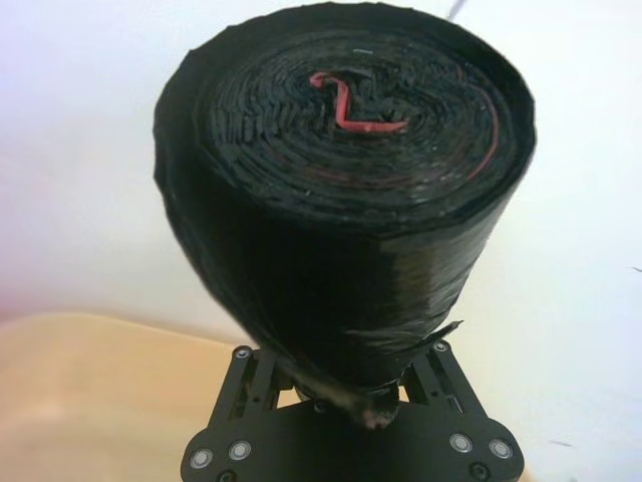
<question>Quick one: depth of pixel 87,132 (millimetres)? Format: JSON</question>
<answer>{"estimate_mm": 203}</answer>
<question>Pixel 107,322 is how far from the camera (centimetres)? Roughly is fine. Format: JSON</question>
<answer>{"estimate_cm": 22}</answer>
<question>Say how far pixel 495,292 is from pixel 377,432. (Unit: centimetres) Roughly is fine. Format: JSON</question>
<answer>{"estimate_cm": 17}</answer>
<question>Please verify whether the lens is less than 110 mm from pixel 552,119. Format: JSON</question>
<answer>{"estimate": false}</answer>
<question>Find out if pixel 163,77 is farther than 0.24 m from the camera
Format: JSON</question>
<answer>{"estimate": false}</answer>
